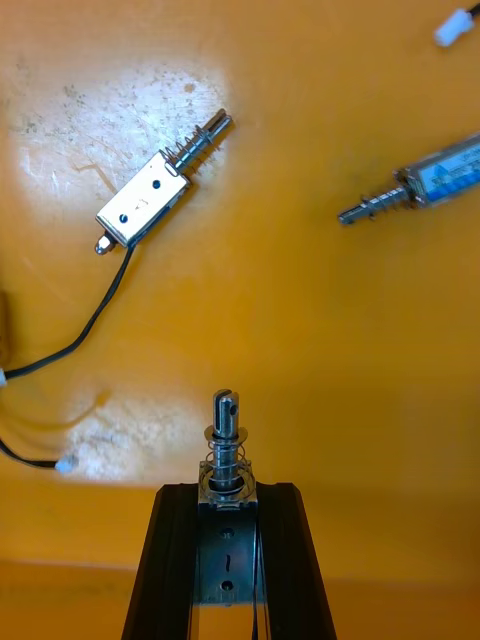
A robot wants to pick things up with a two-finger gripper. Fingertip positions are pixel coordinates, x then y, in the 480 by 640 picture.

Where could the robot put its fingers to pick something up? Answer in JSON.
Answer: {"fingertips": [[96, 171], [188, 244]]}

